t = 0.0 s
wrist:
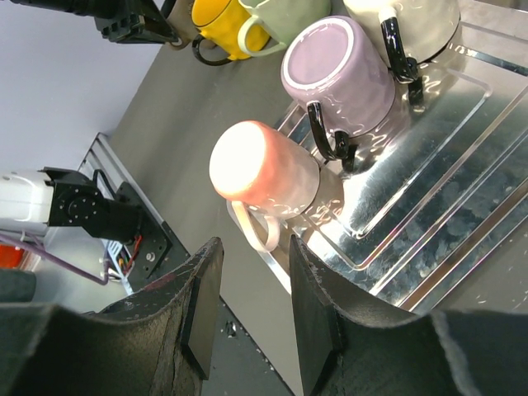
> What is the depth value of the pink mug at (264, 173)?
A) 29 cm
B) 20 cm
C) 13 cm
A
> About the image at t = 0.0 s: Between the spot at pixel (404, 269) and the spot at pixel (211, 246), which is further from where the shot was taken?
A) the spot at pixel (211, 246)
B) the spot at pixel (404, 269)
B
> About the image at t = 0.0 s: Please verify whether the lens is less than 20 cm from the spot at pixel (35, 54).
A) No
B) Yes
A
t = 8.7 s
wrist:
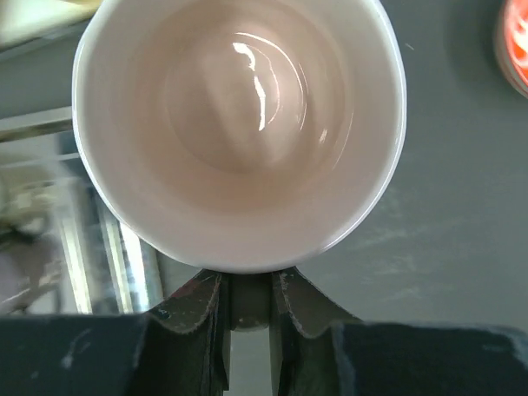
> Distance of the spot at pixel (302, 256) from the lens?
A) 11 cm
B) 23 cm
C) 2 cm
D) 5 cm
A
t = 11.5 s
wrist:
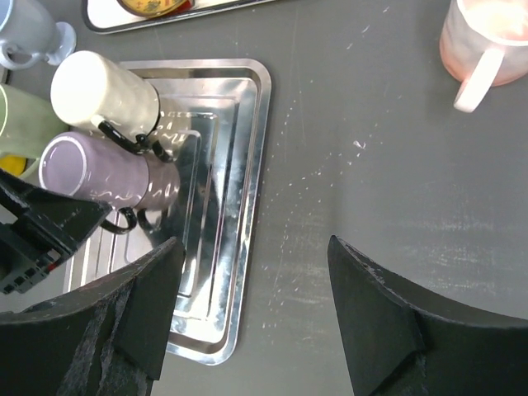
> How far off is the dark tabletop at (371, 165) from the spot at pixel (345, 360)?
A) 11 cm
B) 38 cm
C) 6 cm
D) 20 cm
D
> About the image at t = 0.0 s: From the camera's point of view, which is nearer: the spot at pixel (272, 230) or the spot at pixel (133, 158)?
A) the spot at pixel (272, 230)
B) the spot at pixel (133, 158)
A
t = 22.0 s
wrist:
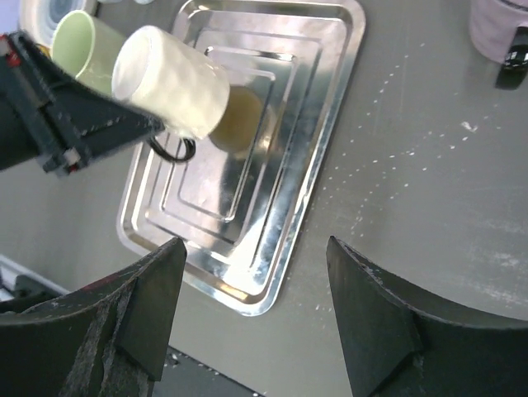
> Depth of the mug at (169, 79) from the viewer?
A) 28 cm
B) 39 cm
A
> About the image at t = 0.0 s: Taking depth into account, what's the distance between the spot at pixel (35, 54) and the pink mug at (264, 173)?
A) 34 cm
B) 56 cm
B
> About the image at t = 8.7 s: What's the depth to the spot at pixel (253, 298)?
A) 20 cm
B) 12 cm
B
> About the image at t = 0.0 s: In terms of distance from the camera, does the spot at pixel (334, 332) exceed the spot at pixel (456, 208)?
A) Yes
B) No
B
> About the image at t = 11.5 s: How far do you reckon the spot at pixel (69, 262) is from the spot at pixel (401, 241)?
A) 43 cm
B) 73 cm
A
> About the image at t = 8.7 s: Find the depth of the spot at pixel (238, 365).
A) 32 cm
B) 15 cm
A
